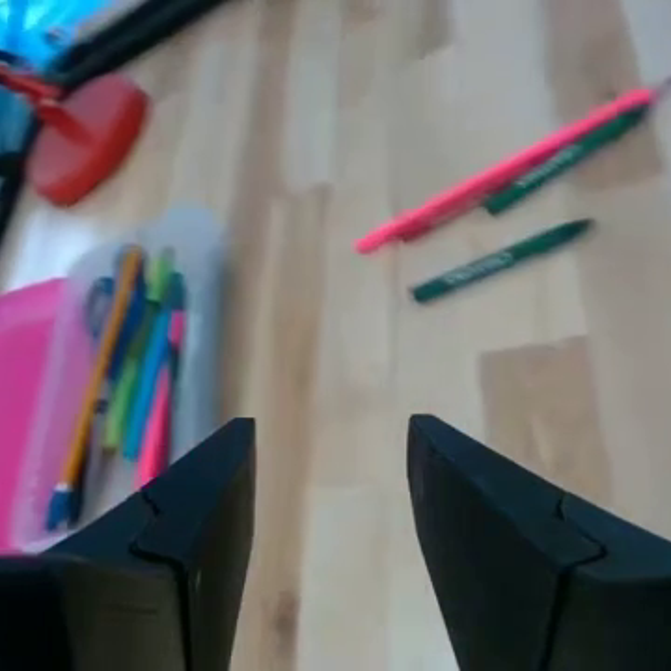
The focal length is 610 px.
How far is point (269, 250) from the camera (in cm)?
39.5
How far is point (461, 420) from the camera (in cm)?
27.0
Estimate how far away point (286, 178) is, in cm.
42.0
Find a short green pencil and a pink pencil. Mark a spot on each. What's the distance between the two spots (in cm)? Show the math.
Short green pencil: pixel (560, 235), depth ≈ 27.9 cm
Pink pencil: pixel (465, 196), depth ≈ 32.0 cm
Offset across the image ≈ 4.2 cm
Depth offset = 32.0 - 27.9 = 4.1 cm
Straight-line distance = √(offset across the image² + depth offset²) = √(4.2² + 4.1²) = 5.9 cm
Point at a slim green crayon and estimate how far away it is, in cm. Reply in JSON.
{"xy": [506, 198], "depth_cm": 30.5}
